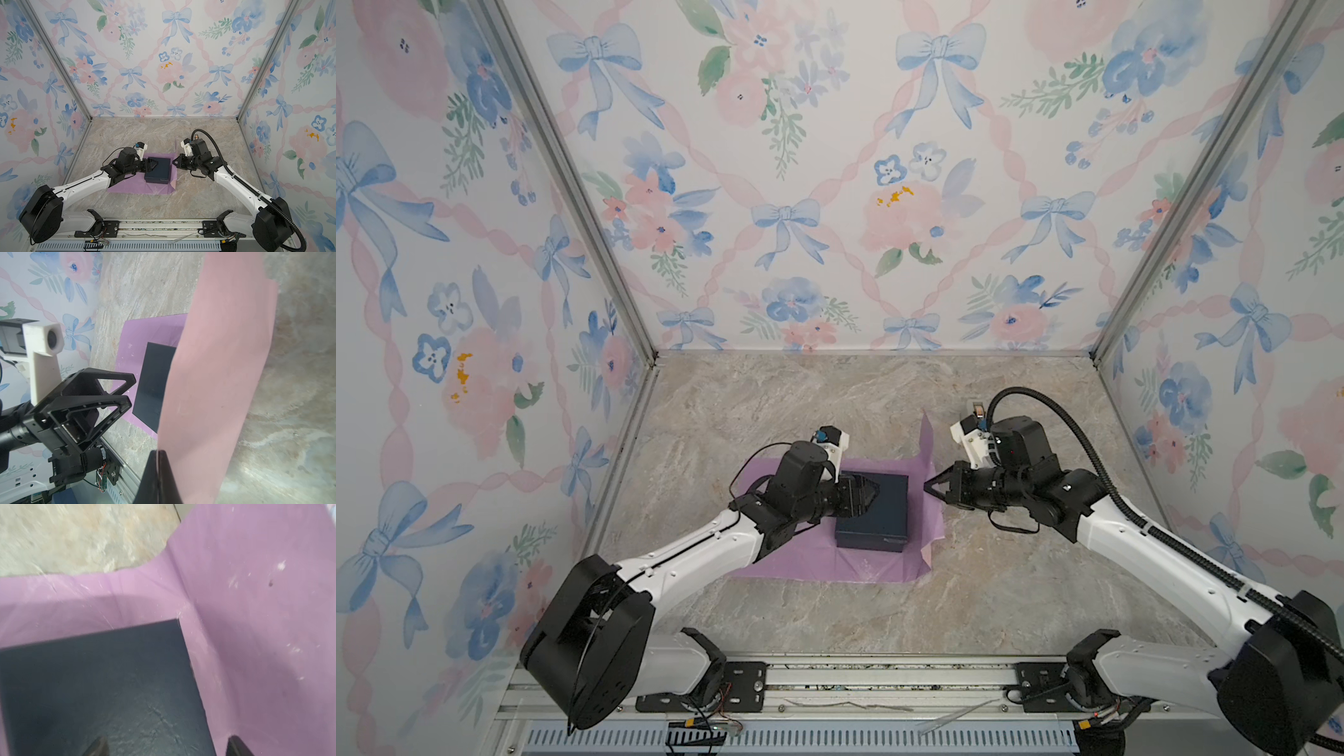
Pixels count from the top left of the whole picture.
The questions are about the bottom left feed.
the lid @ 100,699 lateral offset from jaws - Left by 42 mm
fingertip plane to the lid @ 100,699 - 40 mm
